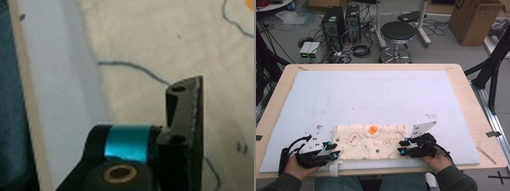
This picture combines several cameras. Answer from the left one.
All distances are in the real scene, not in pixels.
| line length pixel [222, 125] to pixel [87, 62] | 0.058 meters. |
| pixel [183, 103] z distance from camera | 0.084 meters. |
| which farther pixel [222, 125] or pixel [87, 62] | Pixel [87, 62]. |
